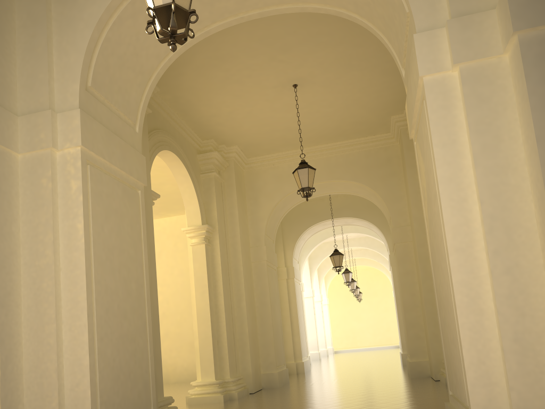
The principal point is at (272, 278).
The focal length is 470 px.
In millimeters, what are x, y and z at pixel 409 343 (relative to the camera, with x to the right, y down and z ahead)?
(3587, 1683, 12201)

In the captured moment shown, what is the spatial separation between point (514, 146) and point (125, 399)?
4.72 m

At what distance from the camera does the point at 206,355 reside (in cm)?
1119

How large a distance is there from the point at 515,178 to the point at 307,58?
20.4 feet

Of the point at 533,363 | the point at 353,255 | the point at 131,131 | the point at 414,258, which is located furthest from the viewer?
the point at 353,255

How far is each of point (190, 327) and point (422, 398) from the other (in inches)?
453

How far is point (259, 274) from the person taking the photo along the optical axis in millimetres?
13315

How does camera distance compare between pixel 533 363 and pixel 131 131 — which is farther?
pixel 131 131

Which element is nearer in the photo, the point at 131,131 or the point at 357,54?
the point at 131,131

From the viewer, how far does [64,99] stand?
5.20 metres

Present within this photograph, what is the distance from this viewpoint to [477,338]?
157 inches

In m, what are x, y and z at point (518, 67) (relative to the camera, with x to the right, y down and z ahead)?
(2.04, -1.75, 3.86)

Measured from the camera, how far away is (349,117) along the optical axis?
1162 centimetres

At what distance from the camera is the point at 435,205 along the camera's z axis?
4.55m

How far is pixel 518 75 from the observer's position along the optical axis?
3885 mm

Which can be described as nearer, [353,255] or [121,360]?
[121,360]

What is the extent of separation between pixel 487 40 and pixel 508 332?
2546 mm

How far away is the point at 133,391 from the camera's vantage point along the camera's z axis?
5543 millimetres

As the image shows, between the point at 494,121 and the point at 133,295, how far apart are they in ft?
14.3

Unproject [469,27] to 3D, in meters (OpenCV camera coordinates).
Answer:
(1.75, -2.23, 4.14)

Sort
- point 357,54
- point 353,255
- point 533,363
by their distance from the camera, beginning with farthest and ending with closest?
point 353,255
point 357,54
point 533,363

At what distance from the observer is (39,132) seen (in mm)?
5064

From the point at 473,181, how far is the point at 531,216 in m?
0.56
